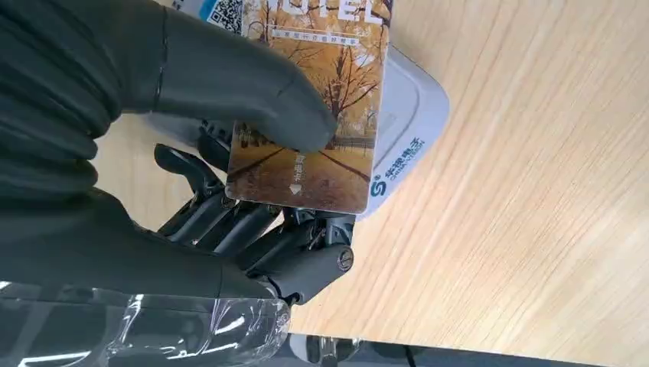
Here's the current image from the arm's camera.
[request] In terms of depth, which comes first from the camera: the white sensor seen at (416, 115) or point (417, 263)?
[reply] That's the white sensor seen at (416, 115).
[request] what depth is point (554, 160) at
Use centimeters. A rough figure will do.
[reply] Roughly 20 centimeters from the viewpoint.
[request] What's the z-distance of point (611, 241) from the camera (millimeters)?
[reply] The camera is 237 millimeters from point (611, 241).
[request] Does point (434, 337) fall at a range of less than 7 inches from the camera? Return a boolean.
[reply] false
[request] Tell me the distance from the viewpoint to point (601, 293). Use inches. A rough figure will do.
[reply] Estimated at 10 inches.
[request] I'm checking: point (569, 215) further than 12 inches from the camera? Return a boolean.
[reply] false
